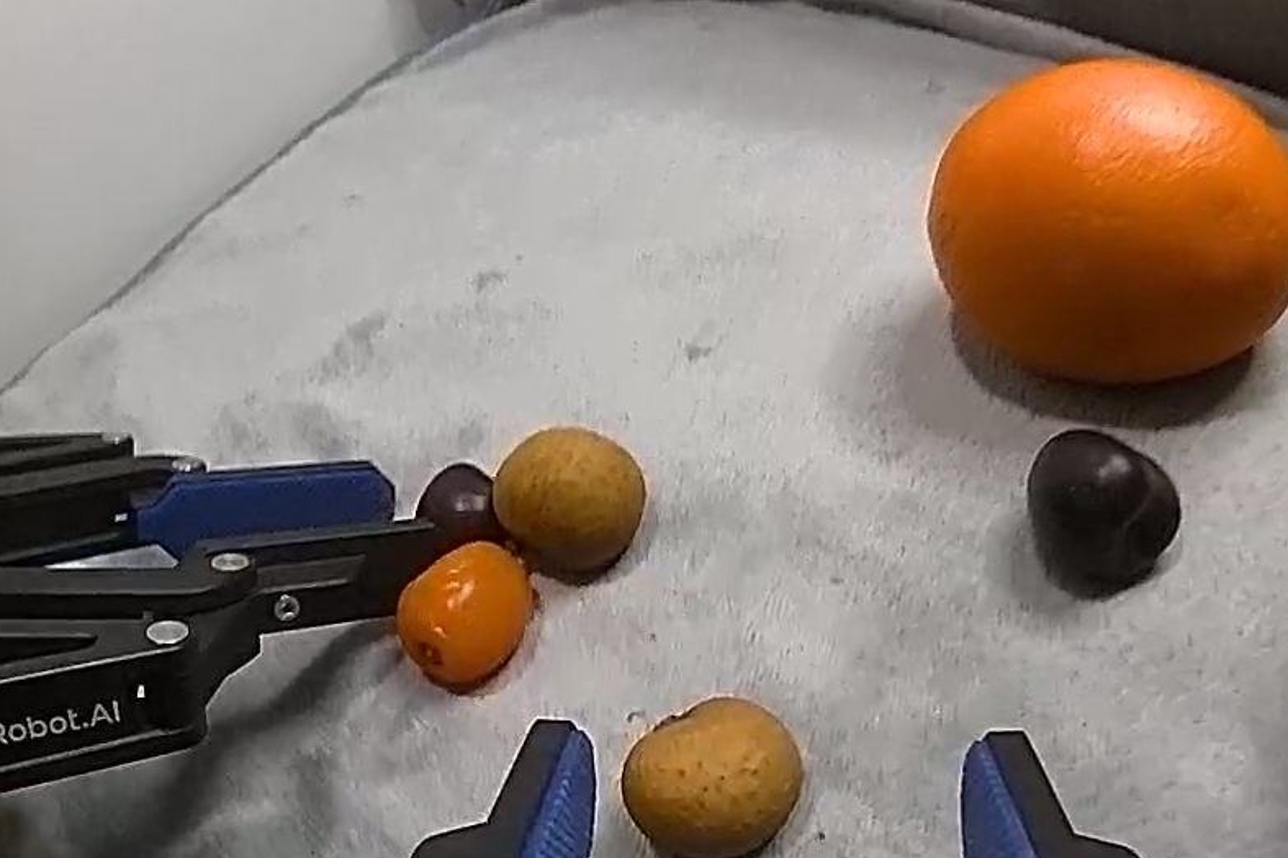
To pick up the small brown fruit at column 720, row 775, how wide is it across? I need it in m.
0.027 meters.

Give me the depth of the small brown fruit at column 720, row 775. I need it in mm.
143 millimeters.

